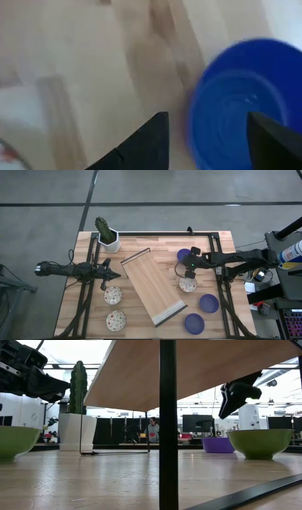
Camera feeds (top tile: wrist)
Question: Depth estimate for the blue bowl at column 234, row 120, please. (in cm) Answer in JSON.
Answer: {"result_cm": 22.3}

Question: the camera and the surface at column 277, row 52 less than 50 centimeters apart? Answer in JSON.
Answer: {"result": true}

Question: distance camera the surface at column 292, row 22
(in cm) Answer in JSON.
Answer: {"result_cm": 25.2}

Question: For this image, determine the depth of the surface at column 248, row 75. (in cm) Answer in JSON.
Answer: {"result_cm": 22.7}

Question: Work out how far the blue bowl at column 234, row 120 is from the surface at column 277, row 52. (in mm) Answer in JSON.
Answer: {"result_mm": 62}

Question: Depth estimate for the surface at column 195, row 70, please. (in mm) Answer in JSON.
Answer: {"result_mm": 224}

